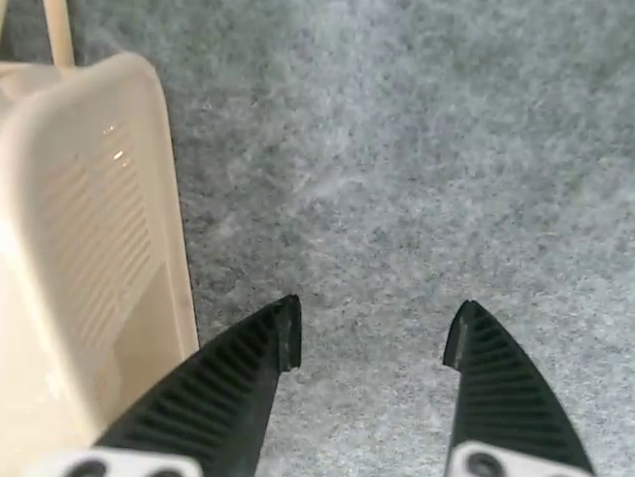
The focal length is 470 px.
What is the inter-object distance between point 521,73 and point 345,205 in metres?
0.067

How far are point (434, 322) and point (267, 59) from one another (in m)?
0.116

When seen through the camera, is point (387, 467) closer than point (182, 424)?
No

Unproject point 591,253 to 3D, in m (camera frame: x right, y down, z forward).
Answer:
(0.094, 0.005, 0.162)

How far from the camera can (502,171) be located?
15.2cm

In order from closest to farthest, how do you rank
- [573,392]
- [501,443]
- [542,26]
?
[501,443] → [542,26] → [573,392]

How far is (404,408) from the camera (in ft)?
0.693

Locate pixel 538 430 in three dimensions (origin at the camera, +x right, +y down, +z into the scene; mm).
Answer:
(39, 34, 84)

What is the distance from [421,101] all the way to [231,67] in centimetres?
5.9

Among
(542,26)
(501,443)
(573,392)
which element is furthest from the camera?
(573,392)

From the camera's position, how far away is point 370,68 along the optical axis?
0.140m

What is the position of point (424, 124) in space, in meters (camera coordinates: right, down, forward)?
(0.034, -0.036, 0.147)

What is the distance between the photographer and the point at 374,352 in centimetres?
19.7

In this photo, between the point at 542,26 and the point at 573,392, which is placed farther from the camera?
the point at 573,392

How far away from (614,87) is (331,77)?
0.081 m

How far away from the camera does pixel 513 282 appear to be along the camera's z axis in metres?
0.173

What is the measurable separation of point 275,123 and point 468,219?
73 mm

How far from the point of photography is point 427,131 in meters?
0.148

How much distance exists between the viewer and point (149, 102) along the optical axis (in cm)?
14.3

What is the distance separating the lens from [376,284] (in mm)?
180

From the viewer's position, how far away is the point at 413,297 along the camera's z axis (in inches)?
7.15

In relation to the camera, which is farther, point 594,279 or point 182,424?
point 594,279

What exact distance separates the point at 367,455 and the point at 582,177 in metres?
0.160
